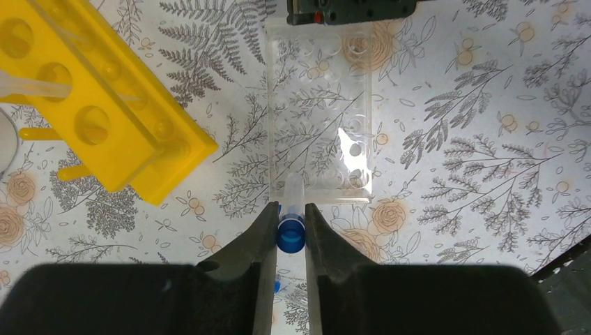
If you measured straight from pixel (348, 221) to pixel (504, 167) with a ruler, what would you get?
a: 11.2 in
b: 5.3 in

b

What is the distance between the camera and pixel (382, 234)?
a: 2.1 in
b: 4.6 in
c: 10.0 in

c

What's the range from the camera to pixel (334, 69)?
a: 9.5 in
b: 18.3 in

a

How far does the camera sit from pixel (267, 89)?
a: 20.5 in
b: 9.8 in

b

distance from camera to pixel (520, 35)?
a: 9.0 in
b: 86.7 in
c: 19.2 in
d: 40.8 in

a

